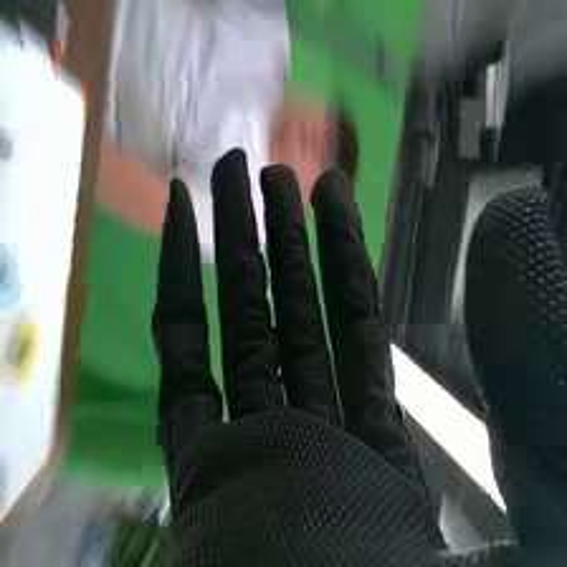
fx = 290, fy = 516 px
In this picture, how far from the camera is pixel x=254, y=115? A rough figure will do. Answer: ~82 centimeters
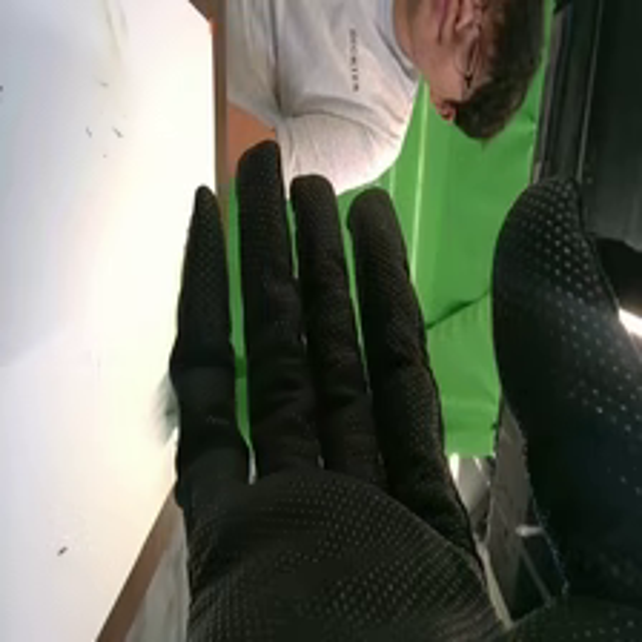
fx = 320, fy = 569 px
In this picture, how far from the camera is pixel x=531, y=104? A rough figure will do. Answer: ~131 centimeters
